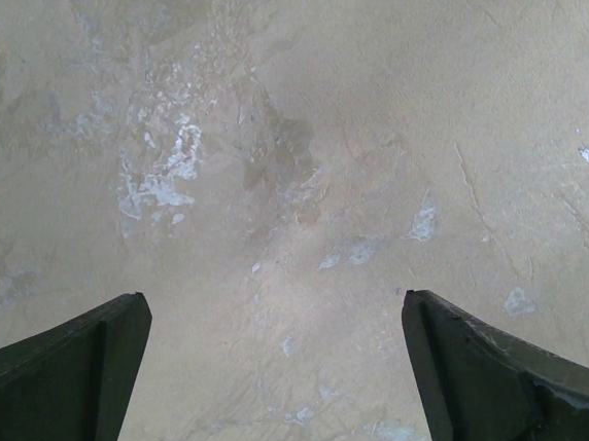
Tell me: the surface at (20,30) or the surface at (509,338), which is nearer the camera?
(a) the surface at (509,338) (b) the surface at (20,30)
a

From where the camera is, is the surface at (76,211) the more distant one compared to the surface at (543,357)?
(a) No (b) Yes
b

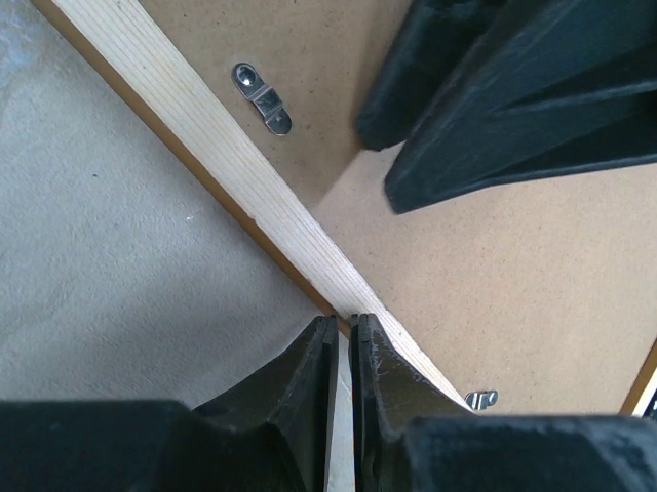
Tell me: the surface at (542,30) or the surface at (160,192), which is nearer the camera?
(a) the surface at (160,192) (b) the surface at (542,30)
b

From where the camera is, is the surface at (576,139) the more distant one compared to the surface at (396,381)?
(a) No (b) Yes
b

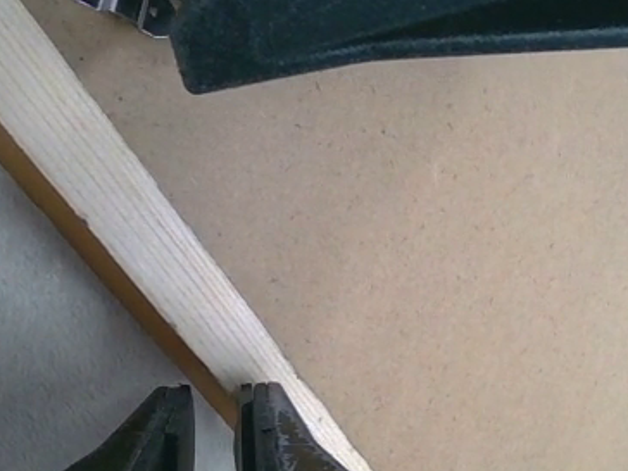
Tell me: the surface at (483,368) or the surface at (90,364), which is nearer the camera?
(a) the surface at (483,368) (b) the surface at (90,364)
b

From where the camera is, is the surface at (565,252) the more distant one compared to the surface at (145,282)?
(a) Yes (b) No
a

